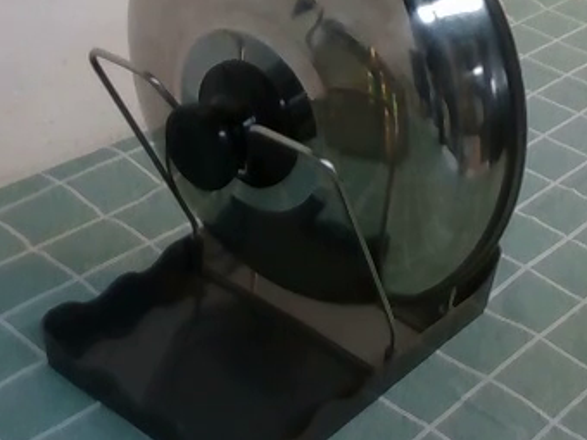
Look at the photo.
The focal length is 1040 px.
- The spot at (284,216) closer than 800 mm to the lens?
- Yes.
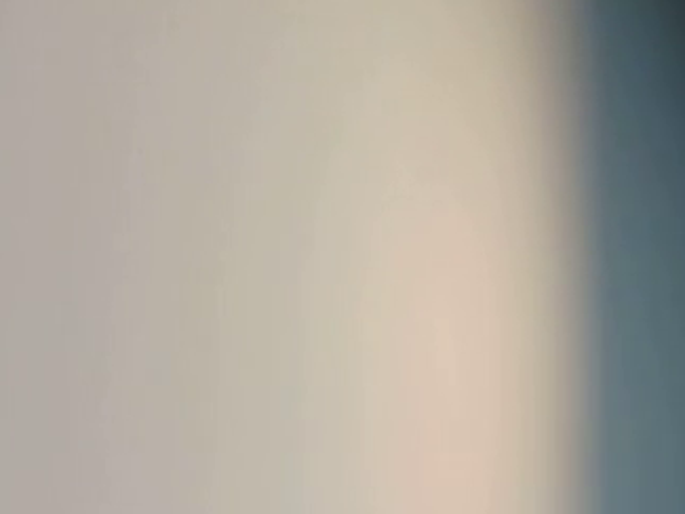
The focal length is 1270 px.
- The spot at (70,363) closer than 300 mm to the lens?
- No.
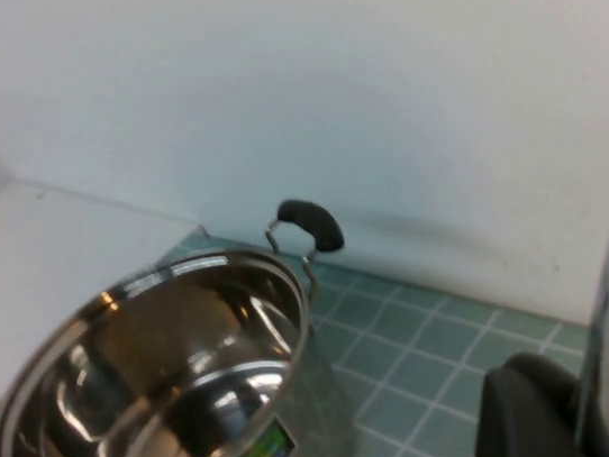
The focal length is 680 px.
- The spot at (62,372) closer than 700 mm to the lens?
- Yes.
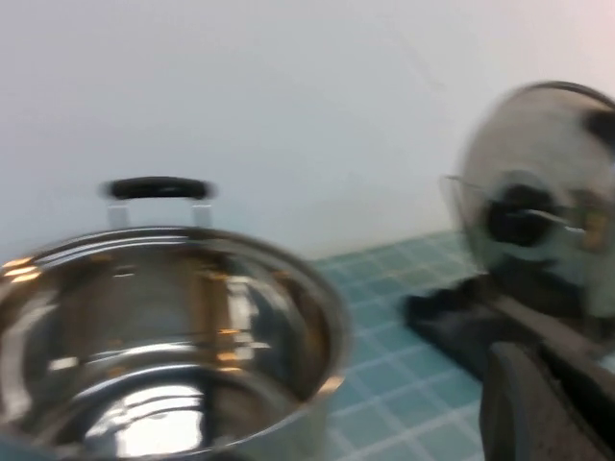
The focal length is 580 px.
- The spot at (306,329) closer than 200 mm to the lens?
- No.
